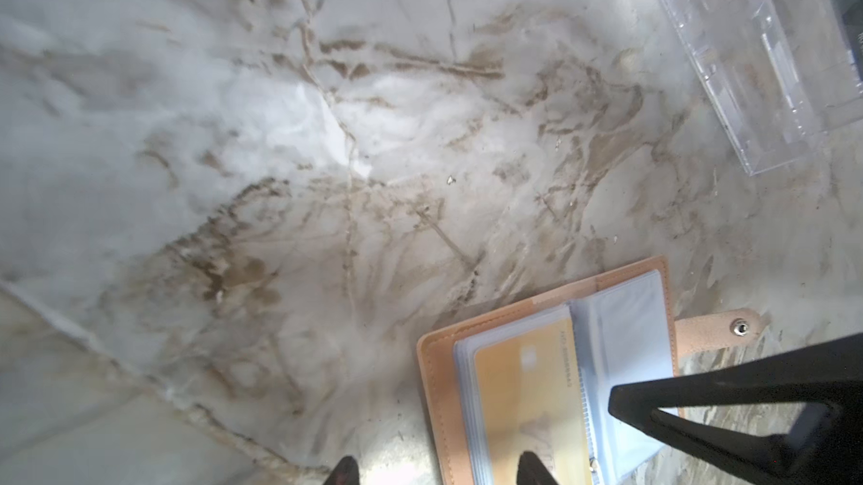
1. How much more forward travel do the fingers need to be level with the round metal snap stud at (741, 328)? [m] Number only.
0.100
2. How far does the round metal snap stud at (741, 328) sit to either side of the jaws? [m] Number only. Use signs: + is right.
0.181
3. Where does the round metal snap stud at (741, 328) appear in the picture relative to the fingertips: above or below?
above
